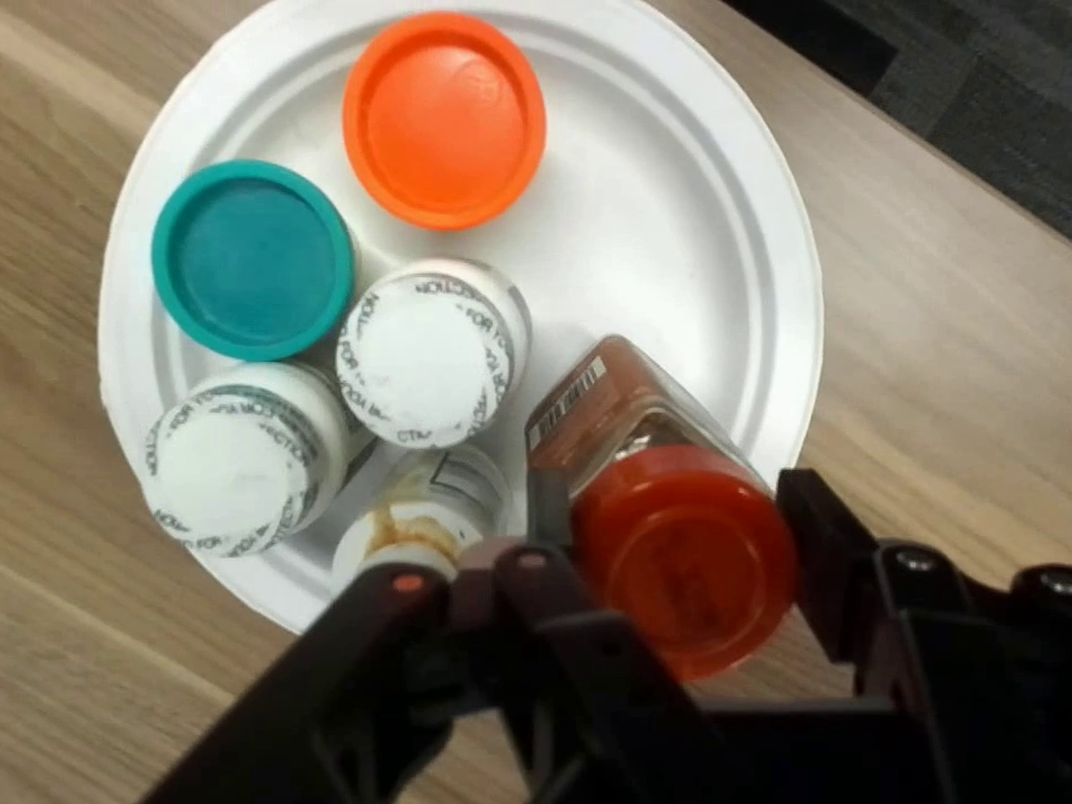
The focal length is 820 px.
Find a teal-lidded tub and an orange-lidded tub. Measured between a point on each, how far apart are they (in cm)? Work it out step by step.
Teal-lidded tub: at (252, 260), depth ≈ 21.0 cm
Orange-lidded tub: at (446, 121), depth ≈ 20.0 cm
Gap in the image plane ≈ 6.0 cm
Depth gap = 21.0 - 20.0 = 1.0 cm
Total distance = √(gap in the image plane² + depth gap²) = √(6.0² + 1.0²) = 6.1 cm
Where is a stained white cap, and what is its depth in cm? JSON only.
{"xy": [428, 508], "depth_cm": 20.2}
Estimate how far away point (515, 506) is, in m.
0.269
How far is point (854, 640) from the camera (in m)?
0.132
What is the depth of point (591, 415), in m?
0.187
